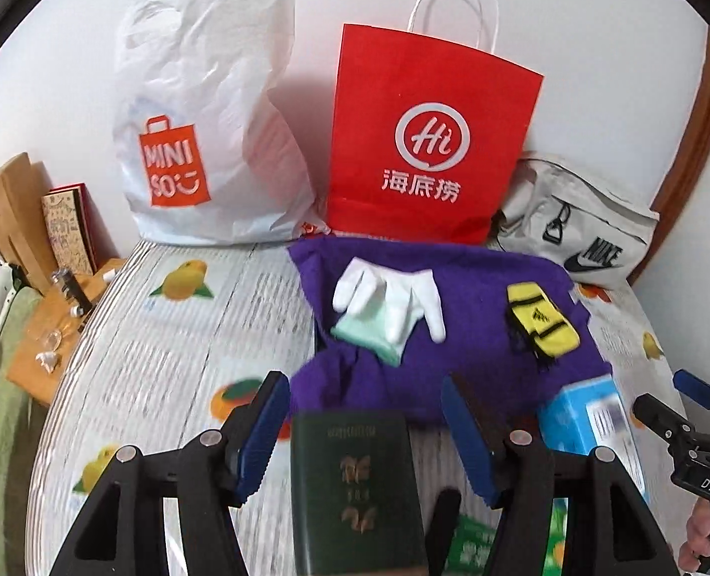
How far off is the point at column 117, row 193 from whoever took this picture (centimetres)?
about 46.5 centimetres
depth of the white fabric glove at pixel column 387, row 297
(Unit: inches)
about 11.8 inches
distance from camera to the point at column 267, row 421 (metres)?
about 0.088 metres
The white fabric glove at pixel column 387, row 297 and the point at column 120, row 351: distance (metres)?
about 0.287 metres
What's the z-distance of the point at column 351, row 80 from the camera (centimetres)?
about 27.0 centimetres
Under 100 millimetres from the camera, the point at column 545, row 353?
no
